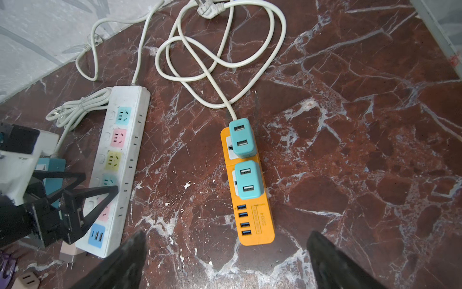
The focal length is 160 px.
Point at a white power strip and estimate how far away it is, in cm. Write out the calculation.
Pixel: (117, 153)
Endpoints: (94, 165), (134, 174)
Apparent size = sqrt((134 - 94)^2 + (174 - 165)^2) = 41 px
Actual size ≈ 8.2 cm
Distance from the camera = focal length * actual size / apparent size = 160 * 8.2 / 41 = 32.0 cm
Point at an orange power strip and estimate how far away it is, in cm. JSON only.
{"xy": [252, 212], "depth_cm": 22.4}
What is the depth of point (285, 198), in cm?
24.2
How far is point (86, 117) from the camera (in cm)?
39.9
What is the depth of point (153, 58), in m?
0.368
